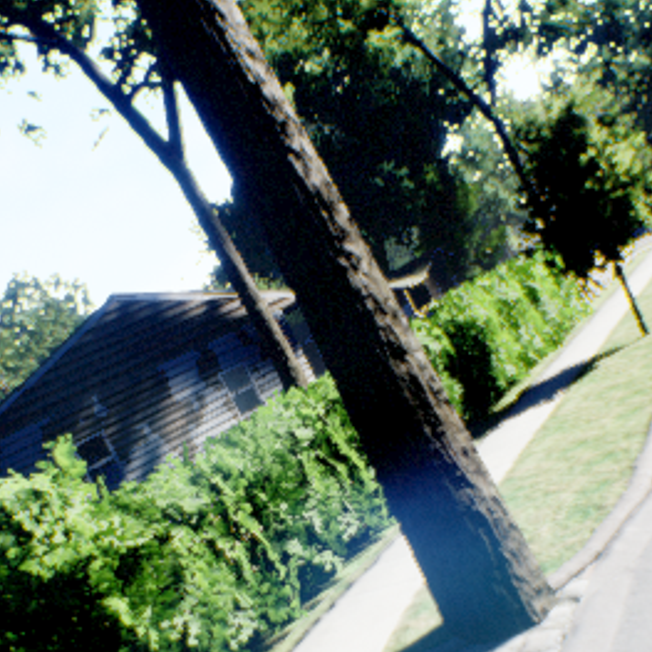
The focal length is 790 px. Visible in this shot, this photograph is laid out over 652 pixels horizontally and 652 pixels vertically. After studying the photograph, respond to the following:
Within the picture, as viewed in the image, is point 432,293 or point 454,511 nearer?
point 454,511

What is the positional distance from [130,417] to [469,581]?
17.7 metres

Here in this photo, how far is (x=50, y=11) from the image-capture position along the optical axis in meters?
24.7

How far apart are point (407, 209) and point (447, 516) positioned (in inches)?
2790

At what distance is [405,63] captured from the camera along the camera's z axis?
7961 cm

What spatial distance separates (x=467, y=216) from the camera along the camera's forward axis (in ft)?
266

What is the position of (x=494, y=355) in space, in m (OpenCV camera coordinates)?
(3.46, 0.75, 16.78)

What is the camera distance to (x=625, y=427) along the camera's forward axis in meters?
9.78

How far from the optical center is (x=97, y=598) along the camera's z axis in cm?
716

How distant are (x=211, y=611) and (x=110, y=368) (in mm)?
15896

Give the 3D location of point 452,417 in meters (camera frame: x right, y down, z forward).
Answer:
(0.95, 0.74, 6.06)

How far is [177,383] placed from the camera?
23227 mm

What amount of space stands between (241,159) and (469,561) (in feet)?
11.2

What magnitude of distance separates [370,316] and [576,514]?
3.22 m

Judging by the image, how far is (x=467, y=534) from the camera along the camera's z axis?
5.82 metres

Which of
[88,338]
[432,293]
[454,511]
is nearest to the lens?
[454,511]

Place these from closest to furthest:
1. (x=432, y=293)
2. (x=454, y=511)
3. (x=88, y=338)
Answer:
(x=454, y=511) → (x=88, y=338) → (x=432, y=293)

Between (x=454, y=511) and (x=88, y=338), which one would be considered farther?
(x=88, y=338)

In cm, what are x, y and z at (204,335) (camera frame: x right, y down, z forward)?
(-370, 48, 2417)

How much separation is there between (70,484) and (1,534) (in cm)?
112

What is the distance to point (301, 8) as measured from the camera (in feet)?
133

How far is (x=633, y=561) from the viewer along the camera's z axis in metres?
6.11
